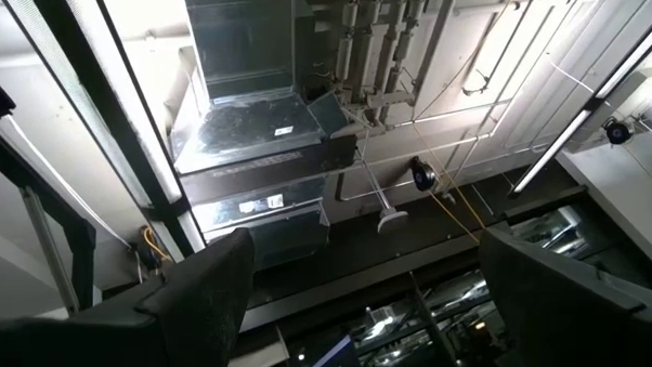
more distant of the point at (498,119) / the point at (295,107) - the point at (498,119)
more distant of the point at (469,13) / the point at (429,121) - the point at (429,121)
more distant of the point at (273,112) / the point at (294,243) - the point at (294,243)
range the point at (429,121) to the point at (469,13) - 1.01 m
range to the point at (166,95) - 2.04 m
measured distance the point at (273,112) to the point at (498,119) - 2.52 m
measured distance the point at (294,243) to the point at (166,95) - 1.87 m
